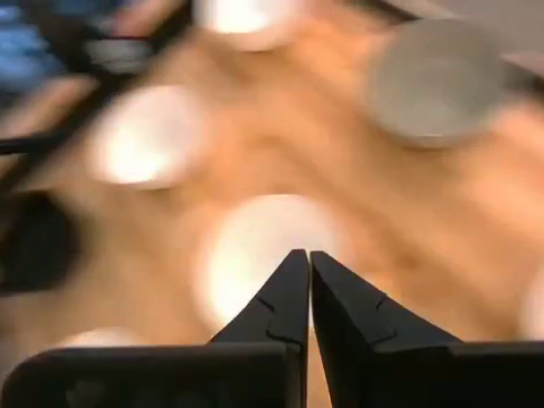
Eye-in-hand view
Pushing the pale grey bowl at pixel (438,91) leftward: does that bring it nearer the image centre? Yes.
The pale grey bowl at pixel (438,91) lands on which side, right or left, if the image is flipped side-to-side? Left.
